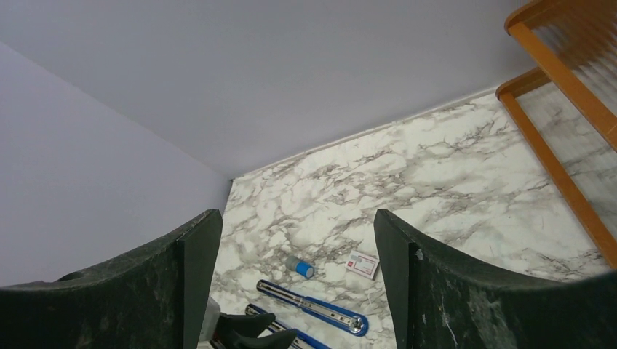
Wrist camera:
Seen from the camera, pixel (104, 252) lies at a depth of 759 mm.
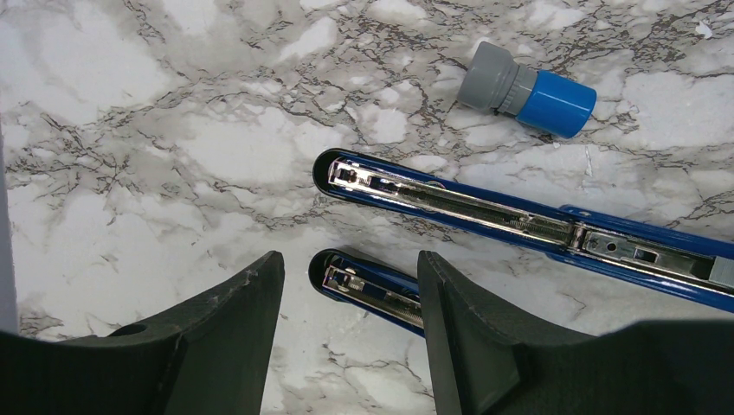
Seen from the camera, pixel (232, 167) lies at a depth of 246 mm.
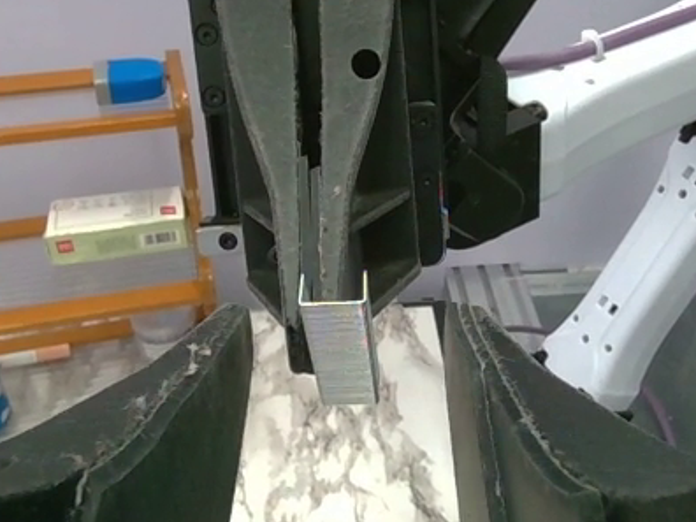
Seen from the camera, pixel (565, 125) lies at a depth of 356 mm.
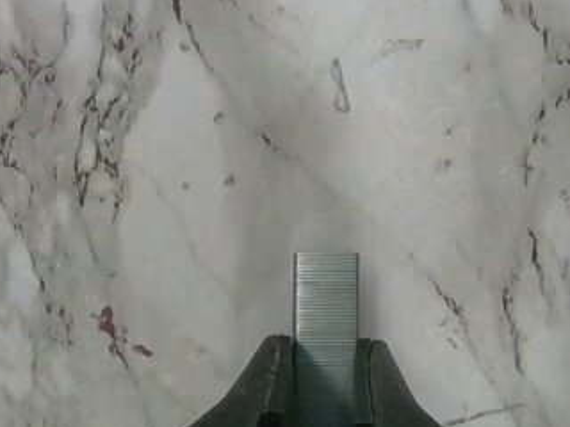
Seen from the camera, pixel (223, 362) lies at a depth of 157 mm.
